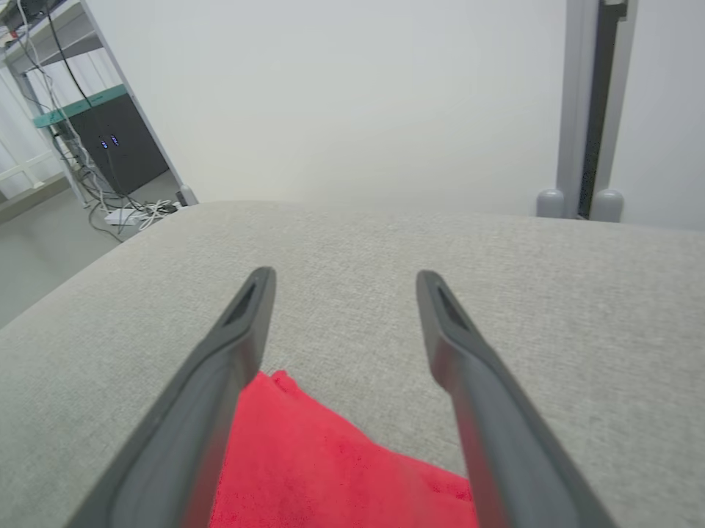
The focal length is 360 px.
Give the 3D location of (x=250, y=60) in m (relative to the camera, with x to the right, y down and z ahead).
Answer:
(-0.200, -0.404, 0.705)

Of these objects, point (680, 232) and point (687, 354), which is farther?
point (680, 232)

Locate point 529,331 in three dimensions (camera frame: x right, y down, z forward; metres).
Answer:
(0.108, 0.041, 0.220)

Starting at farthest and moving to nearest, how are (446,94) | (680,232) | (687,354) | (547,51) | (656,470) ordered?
(446,94) → (547,51) → (680,232) → (687,354) → (656,470)

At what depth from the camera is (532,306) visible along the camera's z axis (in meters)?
0.24

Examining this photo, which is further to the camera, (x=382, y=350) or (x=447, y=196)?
(x=447, y=196)

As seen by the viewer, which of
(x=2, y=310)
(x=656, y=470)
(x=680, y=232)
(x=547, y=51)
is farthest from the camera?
(x=2, y=310)

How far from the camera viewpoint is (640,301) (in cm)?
22.3

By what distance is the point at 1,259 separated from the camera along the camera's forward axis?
6.076ft

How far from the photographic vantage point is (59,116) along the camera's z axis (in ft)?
4.97

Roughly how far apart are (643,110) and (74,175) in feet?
7.43

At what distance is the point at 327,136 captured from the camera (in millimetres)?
730

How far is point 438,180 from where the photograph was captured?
0.67 metres

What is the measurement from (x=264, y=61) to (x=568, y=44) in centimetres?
52.0

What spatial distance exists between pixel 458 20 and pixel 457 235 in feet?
1.17

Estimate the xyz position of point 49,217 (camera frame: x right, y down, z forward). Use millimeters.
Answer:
(-1803, -278, 2095)

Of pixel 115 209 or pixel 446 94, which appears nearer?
pixel 446 94

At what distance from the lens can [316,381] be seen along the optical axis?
0.743 feet

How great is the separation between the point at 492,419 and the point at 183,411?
55 millimetres

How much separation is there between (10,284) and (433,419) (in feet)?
7.57

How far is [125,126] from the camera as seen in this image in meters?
1.76

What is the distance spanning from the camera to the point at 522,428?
2.46 inches

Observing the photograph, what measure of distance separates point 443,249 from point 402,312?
0.09 m
